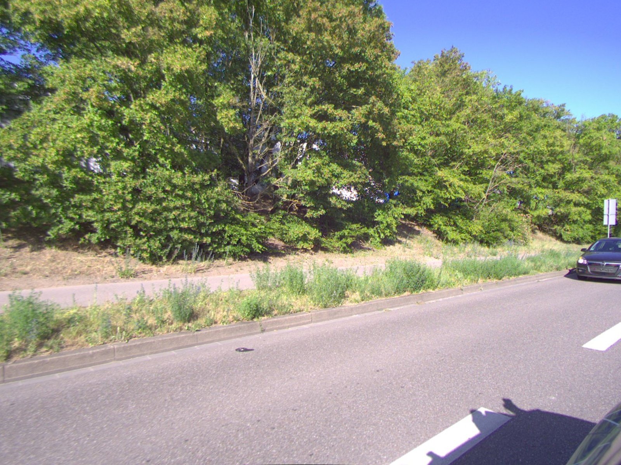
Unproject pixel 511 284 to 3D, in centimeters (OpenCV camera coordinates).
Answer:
(586, 147, 1133)

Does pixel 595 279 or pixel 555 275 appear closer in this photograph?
pixel 595 279

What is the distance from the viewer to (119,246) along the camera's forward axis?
970 centimetres

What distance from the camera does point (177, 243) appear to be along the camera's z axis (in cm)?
985

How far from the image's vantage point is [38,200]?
28.8ft

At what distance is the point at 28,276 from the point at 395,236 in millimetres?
13077

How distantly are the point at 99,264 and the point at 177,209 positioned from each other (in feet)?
7.35

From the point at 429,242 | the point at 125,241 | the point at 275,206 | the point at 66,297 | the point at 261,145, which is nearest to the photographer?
the point at 66,297

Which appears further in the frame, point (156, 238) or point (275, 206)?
point (275, 206)

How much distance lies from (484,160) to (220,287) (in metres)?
22.1

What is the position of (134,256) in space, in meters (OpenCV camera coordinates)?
(-4.45, 0.59, 9.69)

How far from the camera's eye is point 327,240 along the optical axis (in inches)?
554

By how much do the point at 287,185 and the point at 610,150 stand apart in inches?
1246

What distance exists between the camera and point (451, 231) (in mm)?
19469

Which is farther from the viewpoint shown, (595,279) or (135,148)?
(595,279)

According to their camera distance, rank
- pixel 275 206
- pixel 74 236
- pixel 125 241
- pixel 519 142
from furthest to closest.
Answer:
pixel 519 142, pixel 275 206, pixel 74 236, pixel 125 241

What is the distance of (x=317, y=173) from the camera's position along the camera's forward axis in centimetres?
1195

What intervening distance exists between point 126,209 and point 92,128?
188cm

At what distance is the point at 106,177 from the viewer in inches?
349

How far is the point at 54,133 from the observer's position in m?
8.14

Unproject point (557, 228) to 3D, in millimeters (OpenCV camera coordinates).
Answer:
(21231, -336, 33411)

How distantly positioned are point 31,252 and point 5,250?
46 cm

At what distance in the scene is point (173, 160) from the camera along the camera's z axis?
932cm
